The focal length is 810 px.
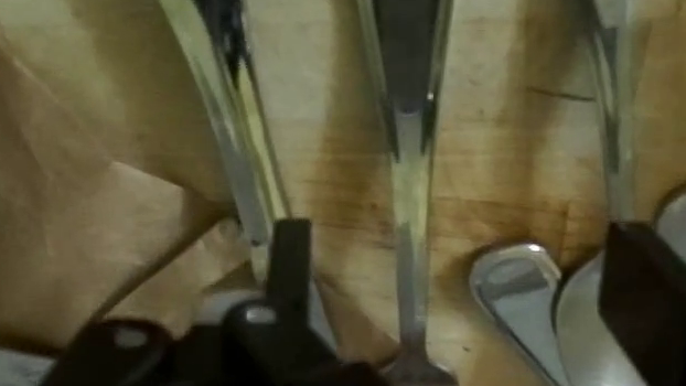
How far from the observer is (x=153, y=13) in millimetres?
171

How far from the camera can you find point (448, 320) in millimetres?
219

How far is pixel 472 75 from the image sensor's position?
18.0 cm

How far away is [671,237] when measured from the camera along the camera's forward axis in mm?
203

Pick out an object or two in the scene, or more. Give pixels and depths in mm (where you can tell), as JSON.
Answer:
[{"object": "spoon bowl", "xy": [610, 355]}, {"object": "silver fork", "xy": [409, 111], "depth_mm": 183}, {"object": "short handle", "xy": [522, 289], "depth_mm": 211}]

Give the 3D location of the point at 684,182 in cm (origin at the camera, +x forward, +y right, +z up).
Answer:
(19.7, 8.1, 0.3)

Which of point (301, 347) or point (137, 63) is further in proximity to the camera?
point (137, 63)

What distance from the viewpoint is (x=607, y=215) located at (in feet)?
0.662

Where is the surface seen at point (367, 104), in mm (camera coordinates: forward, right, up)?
(184, 6, 20)

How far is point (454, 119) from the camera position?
187mm

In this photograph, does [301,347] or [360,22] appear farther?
[360,22]

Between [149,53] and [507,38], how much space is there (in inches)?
3.08

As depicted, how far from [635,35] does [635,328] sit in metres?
0.064

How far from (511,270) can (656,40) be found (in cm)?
6.6

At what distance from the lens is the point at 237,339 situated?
0.382ft

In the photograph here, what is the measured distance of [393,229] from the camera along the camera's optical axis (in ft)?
0.665

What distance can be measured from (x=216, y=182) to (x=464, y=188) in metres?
0.060

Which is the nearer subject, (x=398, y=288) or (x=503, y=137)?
(x=503, y=137)
